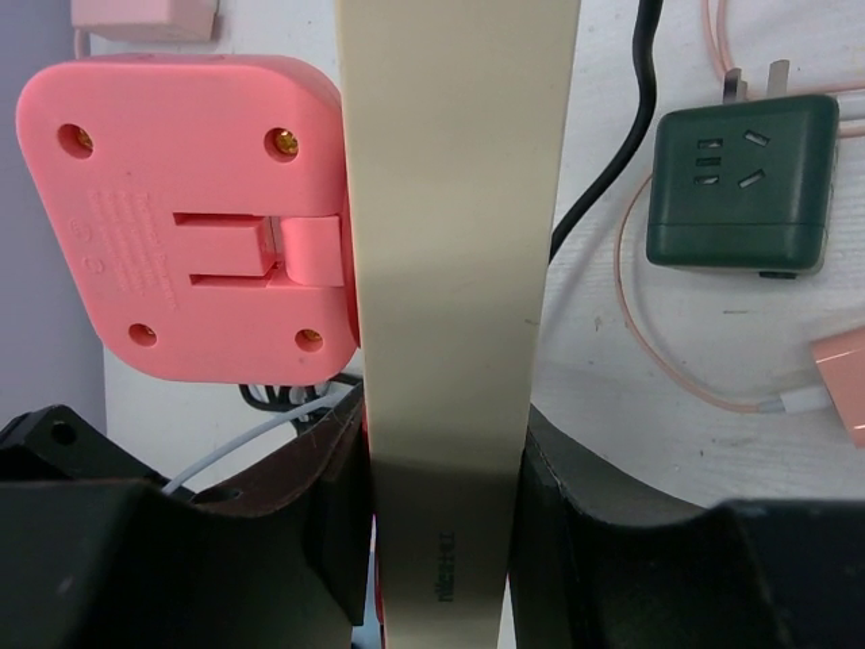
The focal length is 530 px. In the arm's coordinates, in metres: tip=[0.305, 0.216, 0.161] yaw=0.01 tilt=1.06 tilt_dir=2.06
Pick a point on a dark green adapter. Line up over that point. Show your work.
Dark green adapter: at (744, 168)
Where the gripper would land: (629, 371)
Offset right in the picture ≈ 0.062 m
Offset up in the picture ≈ 0.074 m
Picture right, in the arm's axes = (cos(yaw), sin(yaw)) = (cos(0.01), sin(0.01)) = (1.000, 0.010)
Picture up, in the arm's axes = (-sin(yaw), cos(yaw)) = (-0.010, 1.000)
Move = offset right * picture right + offset up * picture up = 0.062 * (1.000, 0.010) + 0.074 * (-0.010, 1.000) = (0.061, 0.075) m
New position = tip + move = (0.305, 0.216) + (0.061, 0.075) = (0.366, 0.291) m
Length of the move = sqrt(0.061^2 + 0.075^2) = 0.097 m
Lined up already (within 0.02 m)? 0.097 >= 0.02, so no
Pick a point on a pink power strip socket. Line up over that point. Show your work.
Pink power strip socket: at (187, 172)
Where the gripper would land: (629, 371)
Offset right in the picture ≈ 0.004 m
Offset up in the picture ≈ 0.045 m
Picture right, in the arm's axes = (cos(yaw), sin(yaw)) = (cos(0.01), sin(0.01)) = (1.000, 0.010)
Picture up, in the arm's axes = (-sin(yaw), cos(yaw)) = (-0.010, 1.000)
Move = offset right * picture right + offset up * picture up = 0.004 * (1.000, 0.010) + 0.045 * (-0.010, 1.000) = (0.004, 0.045) m
New position = tip + move = (0.305, 0.216) + (0.004, 0.045) = (0.309, 0.261) m
Length of the move = sqrt(0.004^2 + 0.045^2) = 0.045 m
Lined up already (within 0.02 m)? 0.045 >= 0.02, so no
